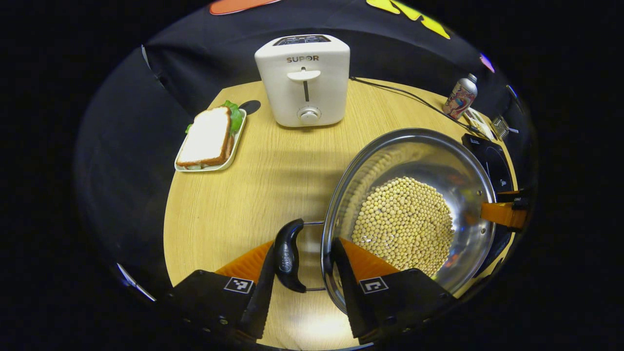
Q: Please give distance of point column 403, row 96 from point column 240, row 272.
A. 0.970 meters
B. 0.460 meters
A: B
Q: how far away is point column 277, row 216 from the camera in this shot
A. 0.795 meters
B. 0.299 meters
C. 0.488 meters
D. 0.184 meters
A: D
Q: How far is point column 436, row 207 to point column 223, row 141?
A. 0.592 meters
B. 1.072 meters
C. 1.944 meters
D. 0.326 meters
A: D
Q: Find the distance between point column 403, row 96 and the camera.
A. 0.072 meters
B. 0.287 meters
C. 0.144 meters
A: B
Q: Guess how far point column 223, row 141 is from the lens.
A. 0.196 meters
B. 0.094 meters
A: A
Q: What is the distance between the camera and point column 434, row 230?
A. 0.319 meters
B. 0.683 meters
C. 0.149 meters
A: C
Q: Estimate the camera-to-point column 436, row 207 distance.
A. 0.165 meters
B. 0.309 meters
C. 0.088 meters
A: A
